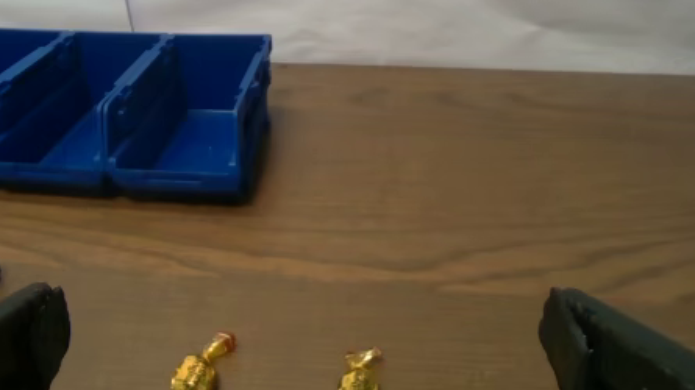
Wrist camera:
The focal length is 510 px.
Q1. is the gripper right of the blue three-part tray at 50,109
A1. Yes.

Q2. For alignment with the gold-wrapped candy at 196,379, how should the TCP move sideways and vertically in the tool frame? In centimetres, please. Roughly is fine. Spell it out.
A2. Six centimetres to the left, then fifteen centimetres down.

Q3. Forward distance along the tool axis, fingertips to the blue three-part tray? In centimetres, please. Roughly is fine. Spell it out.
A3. Thirty-two centimetres.

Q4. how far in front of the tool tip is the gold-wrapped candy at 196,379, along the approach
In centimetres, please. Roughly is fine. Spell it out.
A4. Nine centimetres.

